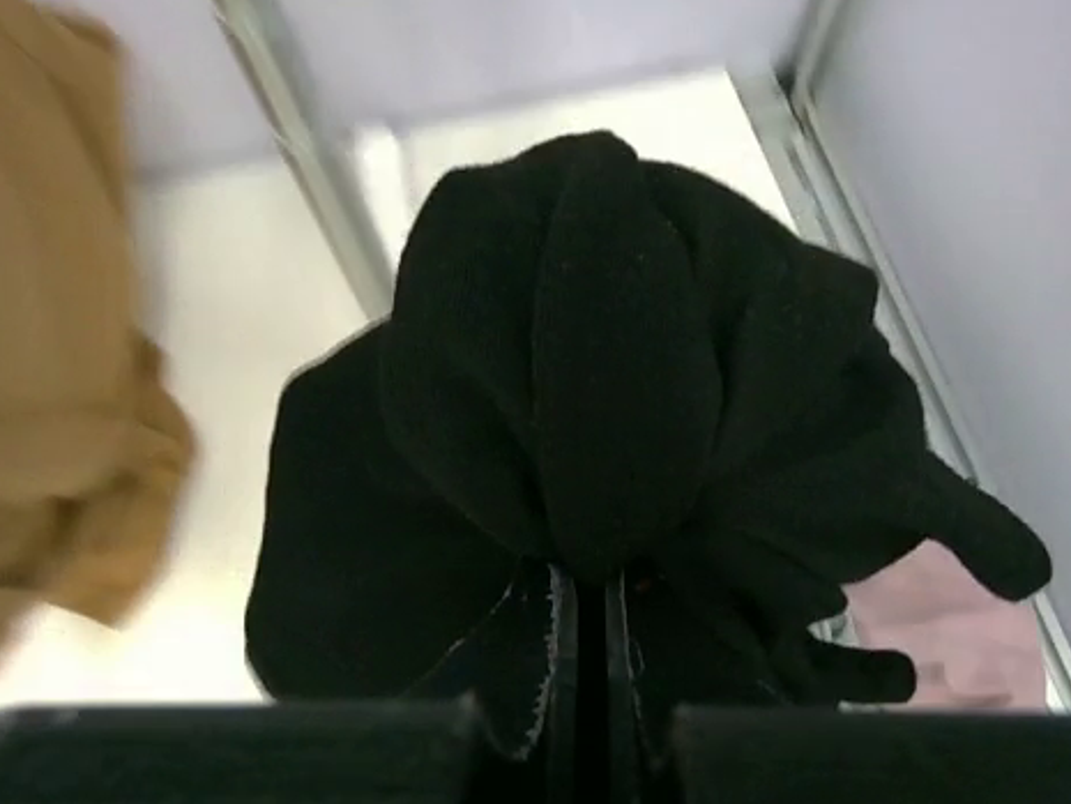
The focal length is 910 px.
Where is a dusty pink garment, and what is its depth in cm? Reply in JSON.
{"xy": [975, 650], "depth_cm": 44.2}
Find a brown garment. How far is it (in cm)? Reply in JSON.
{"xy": [24, 438], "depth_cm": 41.1}
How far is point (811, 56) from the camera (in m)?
0.717
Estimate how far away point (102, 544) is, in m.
0.511
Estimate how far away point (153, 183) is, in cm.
63.7
